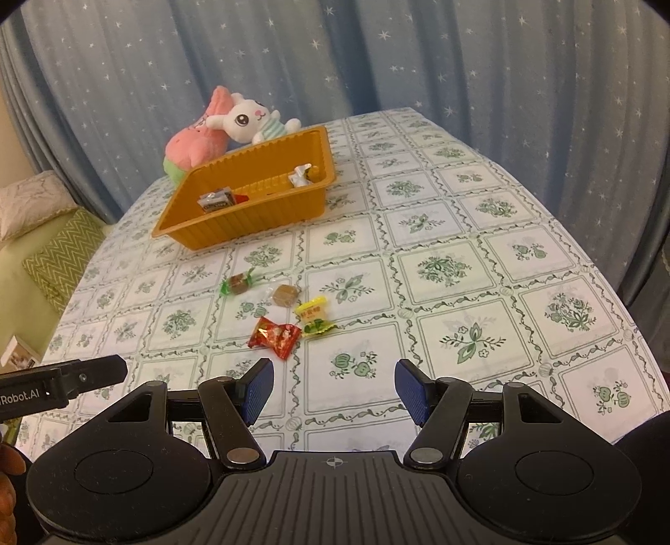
<question>Camera-to-orange tray located at [247, 227] range? (Unit: mm)</question>
<answer>The depth is 421 mm.</answer>
<question>Give me the depth of the white rabbit plush located at [251, 120]. (Unit: mm)</question>
<answer>I'd say 574 mm.</answer>
<question>How far into the scene is the green-wrapped candy located at [238, 283], counting from the camera? (Unit: mm)</question>
<answer>Close to 344 mm.</answer>
<question>Kindly provide the distance between the orange tray located at [247, 227] and the white rabbit plush located at [251, 120]. (Unit: mm)</question>
<answer>The distance is about 314 mm.</answer>
<question>Depth reading at the point at [218, 326]? (Unit: mm)</question>
<answer>It's 323 mm away.</answer>
<question>I want to know how far the red packet located at [274, 336] is from the camera. (Unit: mm)</question>
<answer>Maybe 277 mm.</answer>
<question>Estimate the camera's range to the point at [227, 288]. (Unit: mm)</question>
<answer>It's roughly 344 mm from the lens.</answer>
<question>checking depth order, the yellow packet located at [316, 317] or the grey bar located at [216, 200] nearer the camera?</question>
<answer>The nearer one is the yellow packet.</answer>
